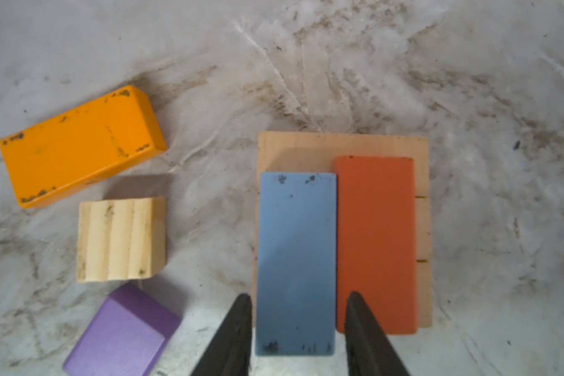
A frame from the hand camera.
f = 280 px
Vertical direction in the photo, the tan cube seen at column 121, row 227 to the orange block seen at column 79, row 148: up.
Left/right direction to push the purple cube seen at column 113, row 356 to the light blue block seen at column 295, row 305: right.
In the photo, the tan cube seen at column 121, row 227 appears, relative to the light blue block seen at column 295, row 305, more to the left.
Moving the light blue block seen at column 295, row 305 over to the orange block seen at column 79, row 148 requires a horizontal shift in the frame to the left.
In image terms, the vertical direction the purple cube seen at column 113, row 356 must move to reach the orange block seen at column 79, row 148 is up.
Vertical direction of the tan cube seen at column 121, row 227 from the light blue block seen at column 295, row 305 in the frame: up
